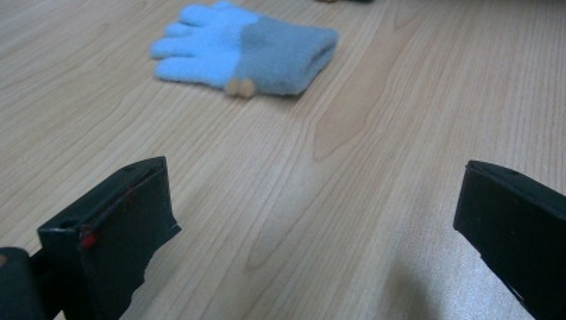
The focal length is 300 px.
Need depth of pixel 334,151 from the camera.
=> roughly 5.9 inches
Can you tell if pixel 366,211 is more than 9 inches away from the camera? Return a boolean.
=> false
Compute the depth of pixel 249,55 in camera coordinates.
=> roughly 7.2 inches
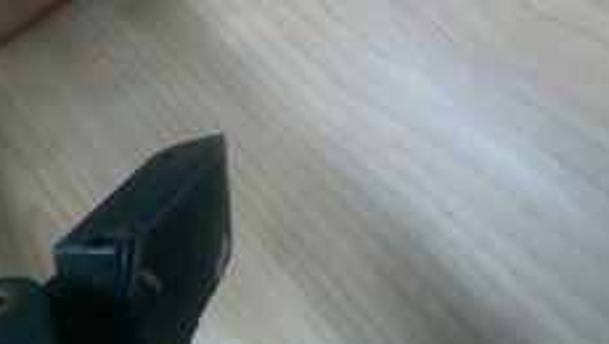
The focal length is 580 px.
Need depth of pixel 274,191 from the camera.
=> roughly 7.5 inches
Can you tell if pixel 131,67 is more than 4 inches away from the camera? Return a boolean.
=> true
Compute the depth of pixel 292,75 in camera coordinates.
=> roughly 8.3 inches
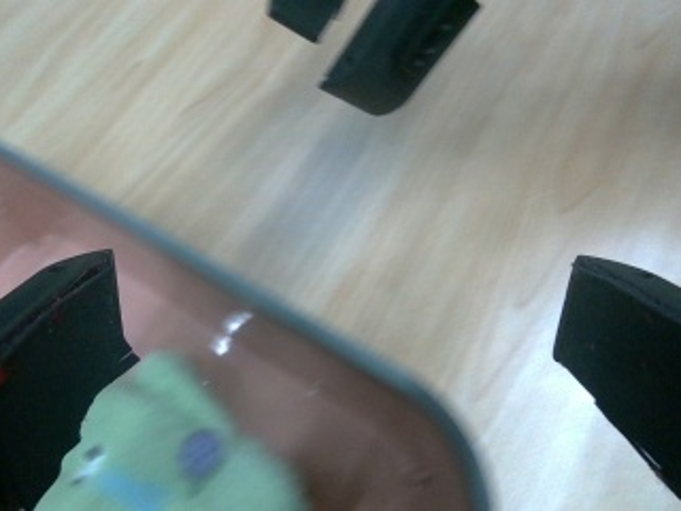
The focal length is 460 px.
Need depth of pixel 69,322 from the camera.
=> roughly 2.7 inches
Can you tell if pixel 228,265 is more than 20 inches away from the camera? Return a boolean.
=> false
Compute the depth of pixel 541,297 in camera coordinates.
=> roughly 9.1 inches
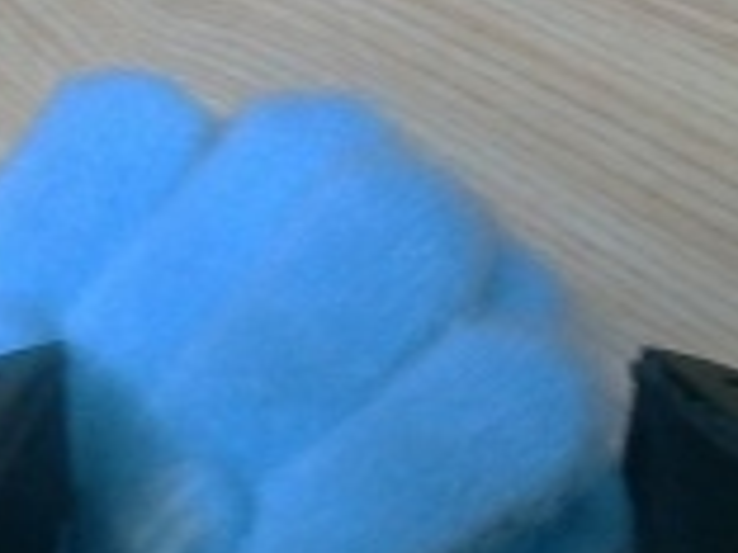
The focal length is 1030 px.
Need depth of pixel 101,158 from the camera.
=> roughly 4.6 inches
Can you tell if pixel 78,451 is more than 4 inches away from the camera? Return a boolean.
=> false
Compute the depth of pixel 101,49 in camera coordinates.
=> roughly 5.8 inches
